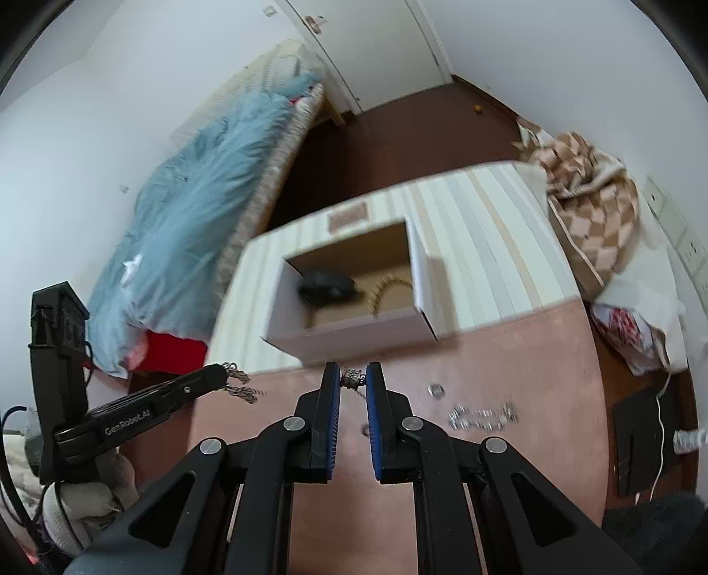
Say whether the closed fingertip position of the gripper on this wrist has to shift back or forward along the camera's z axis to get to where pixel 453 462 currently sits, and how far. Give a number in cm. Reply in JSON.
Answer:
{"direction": "back", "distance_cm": 7.3}

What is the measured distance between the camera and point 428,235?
1.161 feet

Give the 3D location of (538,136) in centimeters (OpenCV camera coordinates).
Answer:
(61.7, -54.6, 62.3)

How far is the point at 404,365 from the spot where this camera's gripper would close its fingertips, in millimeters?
163

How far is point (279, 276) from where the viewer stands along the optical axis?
0.341 metres

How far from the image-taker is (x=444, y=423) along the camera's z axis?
0.753ft

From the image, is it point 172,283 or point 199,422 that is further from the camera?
point 172,283

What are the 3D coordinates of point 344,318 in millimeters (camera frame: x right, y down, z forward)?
(-9, 23, 346)

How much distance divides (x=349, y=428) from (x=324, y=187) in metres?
1.460

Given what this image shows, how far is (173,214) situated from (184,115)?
2.181 m

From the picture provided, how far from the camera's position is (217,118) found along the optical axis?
153.3cm

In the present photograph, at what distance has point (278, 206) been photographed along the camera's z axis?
5.338ft

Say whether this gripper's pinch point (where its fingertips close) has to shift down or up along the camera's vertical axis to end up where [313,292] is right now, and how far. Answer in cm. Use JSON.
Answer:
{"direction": "up", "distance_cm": 4.7}

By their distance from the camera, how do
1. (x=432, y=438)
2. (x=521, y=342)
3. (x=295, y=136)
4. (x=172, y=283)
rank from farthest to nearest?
1. (x=295, y=136)
2. (x=172, y=283)
3. (x=521, y=342)
4. (x=432, y=438)

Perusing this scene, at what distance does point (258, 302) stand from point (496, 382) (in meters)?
0.385

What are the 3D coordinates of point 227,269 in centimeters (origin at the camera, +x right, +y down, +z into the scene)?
(-30.9, -7.8, 62.4)

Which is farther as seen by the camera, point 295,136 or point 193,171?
point 193,171

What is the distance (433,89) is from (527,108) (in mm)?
1239

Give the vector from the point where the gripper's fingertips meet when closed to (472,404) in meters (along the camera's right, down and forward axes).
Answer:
(0.112, 0.061, 0.097)

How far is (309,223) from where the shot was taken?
507 millimetres

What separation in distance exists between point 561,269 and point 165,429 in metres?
1.811

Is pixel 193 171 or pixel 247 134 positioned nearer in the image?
pixel 247 134

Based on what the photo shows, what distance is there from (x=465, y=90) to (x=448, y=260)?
2.097 metres

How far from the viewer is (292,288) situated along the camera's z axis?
0.358 m

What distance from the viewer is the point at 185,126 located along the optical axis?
5.954 ft

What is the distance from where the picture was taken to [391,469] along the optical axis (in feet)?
0.201

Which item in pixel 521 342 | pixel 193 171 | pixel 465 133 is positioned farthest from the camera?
pixel 193 171
